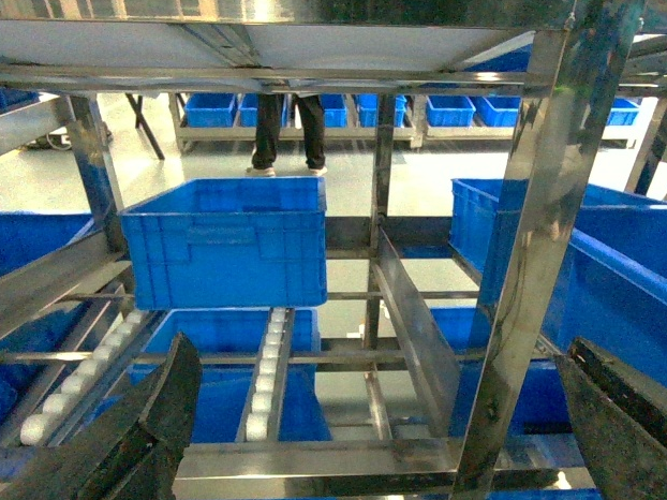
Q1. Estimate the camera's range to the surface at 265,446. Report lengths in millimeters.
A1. I'd estimate 433 mm.

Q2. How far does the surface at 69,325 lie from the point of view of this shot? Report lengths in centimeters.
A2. I'd estimate 94.0 cm.

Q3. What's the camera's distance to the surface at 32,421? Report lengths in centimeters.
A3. 46.8 cm or so.

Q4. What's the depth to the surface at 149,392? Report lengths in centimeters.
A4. Its depth is about 8.3 cm.

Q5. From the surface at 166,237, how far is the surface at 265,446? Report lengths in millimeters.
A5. They're about 370 mm apart.

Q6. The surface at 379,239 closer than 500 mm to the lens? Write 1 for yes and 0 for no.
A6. 0

